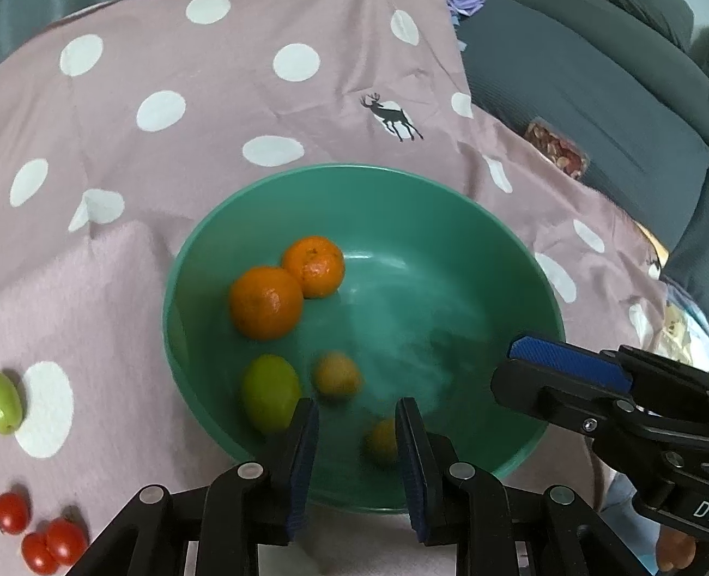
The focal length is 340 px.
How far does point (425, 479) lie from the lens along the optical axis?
7.1 cm

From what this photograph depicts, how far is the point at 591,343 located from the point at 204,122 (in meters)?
0.508

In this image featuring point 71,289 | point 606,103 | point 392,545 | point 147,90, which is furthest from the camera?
point 606,103

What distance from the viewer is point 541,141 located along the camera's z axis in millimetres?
475

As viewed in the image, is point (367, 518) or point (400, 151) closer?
point (367, 518)

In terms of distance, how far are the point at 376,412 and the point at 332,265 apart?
9.9 cm

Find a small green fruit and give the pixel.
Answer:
(0, 401)

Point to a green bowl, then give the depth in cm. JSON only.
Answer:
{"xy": [362, 173], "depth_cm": 22.0}

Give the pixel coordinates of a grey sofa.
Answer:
[607, 84]

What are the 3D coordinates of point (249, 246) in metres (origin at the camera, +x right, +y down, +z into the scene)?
(-0.067, -0.027, 0.205)

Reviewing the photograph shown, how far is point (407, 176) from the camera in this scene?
22.2 cm

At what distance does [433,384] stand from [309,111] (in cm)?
38.0

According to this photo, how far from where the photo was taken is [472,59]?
1.684ft

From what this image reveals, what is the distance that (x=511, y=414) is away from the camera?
0.158 meters

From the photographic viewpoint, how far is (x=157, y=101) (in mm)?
343

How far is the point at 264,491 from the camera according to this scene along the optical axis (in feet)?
0.226

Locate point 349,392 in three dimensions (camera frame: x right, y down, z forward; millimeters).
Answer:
(-3, 61, 190)

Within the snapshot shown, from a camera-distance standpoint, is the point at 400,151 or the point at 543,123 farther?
the point at 543,123

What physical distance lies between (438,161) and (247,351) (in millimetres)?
357

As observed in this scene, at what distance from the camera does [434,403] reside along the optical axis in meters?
0.203
